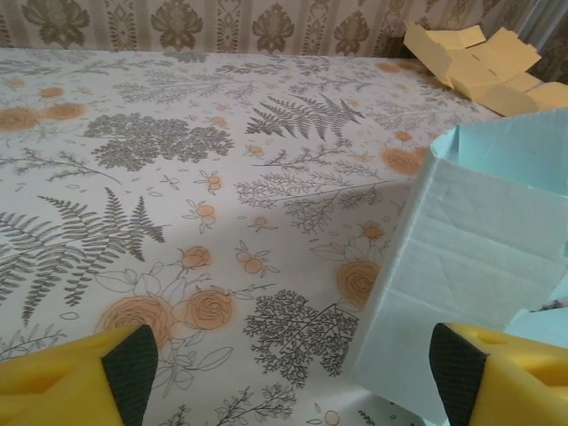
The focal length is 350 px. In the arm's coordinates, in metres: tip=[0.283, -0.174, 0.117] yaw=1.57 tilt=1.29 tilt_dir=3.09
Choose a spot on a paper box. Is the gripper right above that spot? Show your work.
Paper box: at (477, 255)
Going straight down, the gripper lands: below the picture
Error right in the picture ≈ 0.053 m
Error up in the picture ≈ 0.022 m
Picture right, in the arm's axes = (cos(yaw), sin(yaw)) = (cos(1.57), sin(1.57)) = (0.001, 1.000)
Picture up, in the arm's axes = (-sin(yaw), cos(yaw)) = (-1.000, 0.001)
Move = error right × picture right + error up × picture up = 0.053 × (0.001, 1.000) + 0.022 × (-1.000, 0.001) = (-0.022, 0.053) m
New position = tip + move = (0.283, -0.174) + (-0.022, 0.053) = (0.261, -0.121) m
Length of the move = √((-0.022)² + 0.053²) = 0.057 m
Lined up (within 0.02 m)? 0.057 ≥ 0.02, so no
